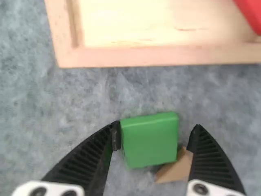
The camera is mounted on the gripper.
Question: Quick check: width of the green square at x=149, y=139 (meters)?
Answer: 0.036m.

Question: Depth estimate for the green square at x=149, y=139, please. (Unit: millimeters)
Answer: 117mm.

